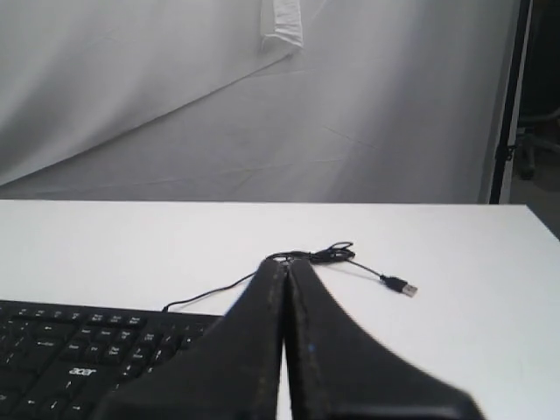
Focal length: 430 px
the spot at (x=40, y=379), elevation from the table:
1.7 centimetres.
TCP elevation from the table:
21.3 centimetres.
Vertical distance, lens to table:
29.0 centimetres.
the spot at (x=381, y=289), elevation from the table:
0.0 centimetres.
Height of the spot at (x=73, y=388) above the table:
1.6 centimetres.
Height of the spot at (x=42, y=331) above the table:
2.0 centimetres.
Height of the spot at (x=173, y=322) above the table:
2.0 centimetres.
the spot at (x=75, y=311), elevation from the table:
2.1 centimetres.
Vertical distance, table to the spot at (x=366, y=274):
0.0 centimetres.
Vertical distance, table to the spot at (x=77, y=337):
2.0 centimetres.
